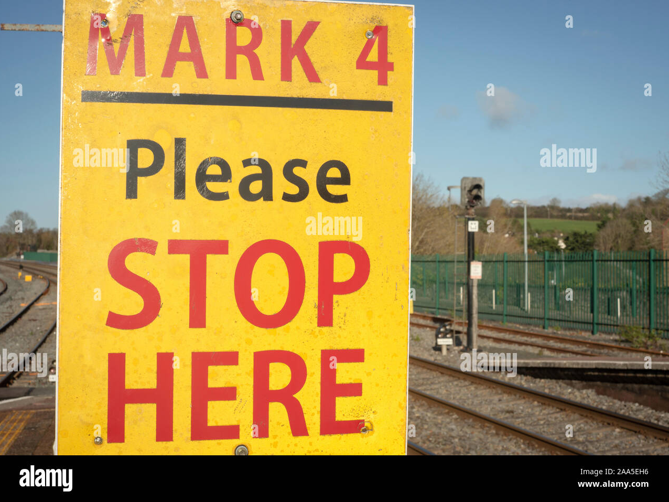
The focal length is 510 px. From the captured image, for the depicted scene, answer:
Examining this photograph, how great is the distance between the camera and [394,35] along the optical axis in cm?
209

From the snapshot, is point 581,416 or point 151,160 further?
point 581,416

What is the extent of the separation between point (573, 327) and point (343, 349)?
1830cm

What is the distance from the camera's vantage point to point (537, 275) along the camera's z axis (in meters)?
20.2

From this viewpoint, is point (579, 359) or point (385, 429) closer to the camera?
point (385, 429)

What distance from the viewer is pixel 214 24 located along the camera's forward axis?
2.01m

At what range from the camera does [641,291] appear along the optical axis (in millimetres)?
16182

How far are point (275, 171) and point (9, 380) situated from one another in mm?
10565

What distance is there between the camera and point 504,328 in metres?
18.4

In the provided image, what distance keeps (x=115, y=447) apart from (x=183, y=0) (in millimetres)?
1721

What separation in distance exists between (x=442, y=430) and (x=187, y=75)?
6912 mm

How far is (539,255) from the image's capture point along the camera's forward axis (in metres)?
20.3

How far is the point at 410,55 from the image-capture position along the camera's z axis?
6.92ft

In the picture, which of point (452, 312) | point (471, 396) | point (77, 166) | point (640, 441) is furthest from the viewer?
point (452, 312)

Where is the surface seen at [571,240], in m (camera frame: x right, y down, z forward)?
(22.13, -0.98, 48.09)

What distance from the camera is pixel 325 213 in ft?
6.69

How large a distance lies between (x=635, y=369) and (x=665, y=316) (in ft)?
22.9

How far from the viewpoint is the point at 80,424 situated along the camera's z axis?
6.25ft

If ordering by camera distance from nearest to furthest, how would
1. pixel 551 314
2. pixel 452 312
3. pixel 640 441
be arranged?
1. pixel 640 441
2. pixel 551 314
3. pixel 452 312

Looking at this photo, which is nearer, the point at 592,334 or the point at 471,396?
the point at 471,396

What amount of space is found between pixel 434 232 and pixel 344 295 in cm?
3685

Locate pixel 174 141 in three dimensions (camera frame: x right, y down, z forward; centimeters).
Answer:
(-61, -42, 197)
